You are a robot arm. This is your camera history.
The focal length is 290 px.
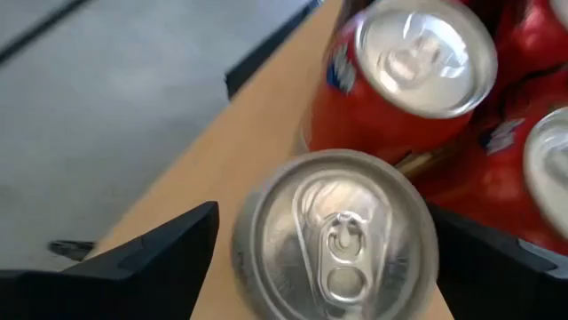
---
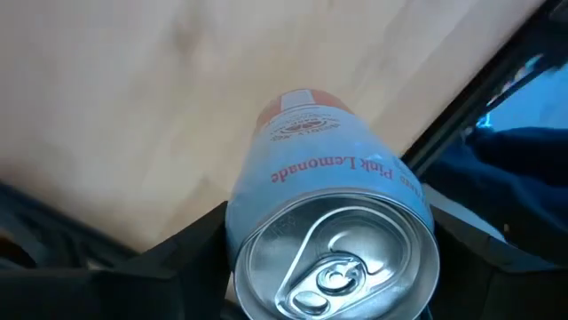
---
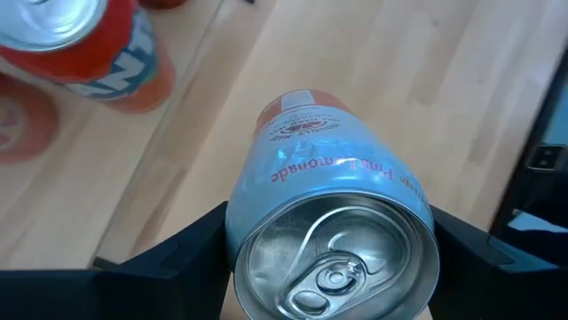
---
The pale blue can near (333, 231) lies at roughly 8.4 cm from the camera.
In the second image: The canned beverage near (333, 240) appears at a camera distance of 8.4 cm.
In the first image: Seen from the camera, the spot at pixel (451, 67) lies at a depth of 10.4 cm.
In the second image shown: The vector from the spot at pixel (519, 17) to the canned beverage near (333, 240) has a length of 28.6 cm.
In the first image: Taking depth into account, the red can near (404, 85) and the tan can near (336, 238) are 5.8 cm apart.
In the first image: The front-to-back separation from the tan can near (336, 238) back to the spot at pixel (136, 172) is 105.3 cm.
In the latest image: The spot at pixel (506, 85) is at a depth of 48.1 cm.
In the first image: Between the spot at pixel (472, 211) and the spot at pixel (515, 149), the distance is 2.7 cm.
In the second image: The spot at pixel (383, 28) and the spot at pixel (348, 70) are 4.3 cm apart.
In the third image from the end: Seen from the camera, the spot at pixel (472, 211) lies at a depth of 11.0 cm.
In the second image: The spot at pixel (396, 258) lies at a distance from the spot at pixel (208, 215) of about 5.9 cm.
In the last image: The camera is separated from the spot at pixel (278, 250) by 8.5 cm.
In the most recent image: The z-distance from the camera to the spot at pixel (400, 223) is 8.4 cm.
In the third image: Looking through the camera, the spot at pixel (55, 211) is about 35.6 cm away.
